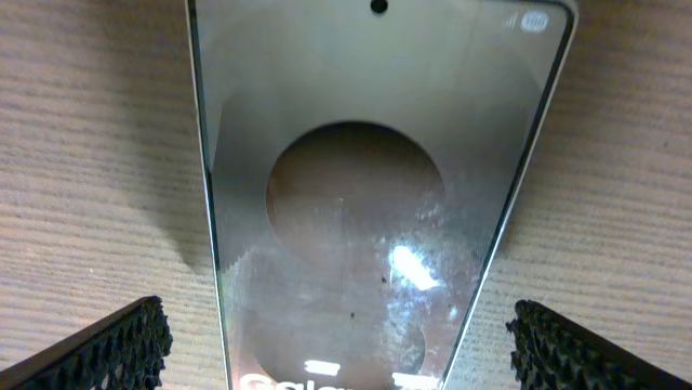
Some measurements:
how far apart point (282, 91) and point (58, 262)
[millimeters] 94 mm
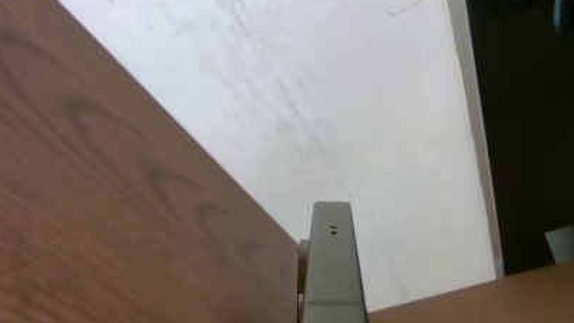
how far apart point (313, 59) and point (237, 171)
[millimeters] 232 mm
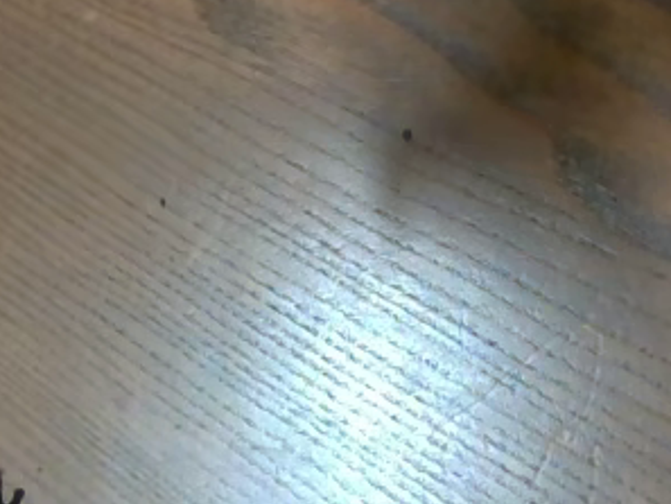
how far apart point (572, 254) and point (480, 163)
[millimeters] 24 mm
